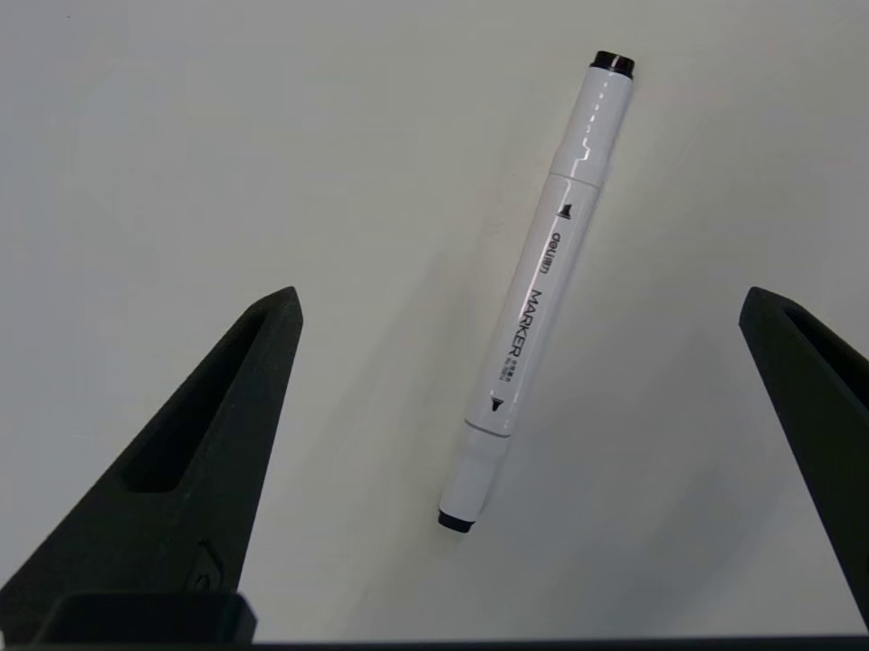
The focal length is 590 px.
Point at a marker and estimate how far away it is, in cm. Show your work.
Pixel: (578, 168)
Opposite edges: (454, 529), (617, 55)
Size in the image = sqrt((617 - 454)^2 + (529 - 55)^2) = 501 px
True size ≈ 15.3 cm
Distance from the camera = focal length * true size / size in the image = 590 * 15.3 / 501 = 18.0 cm
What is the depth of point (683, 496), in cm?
18.7
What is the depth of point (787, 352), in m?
0.10
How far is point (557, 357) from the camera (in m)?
0.19
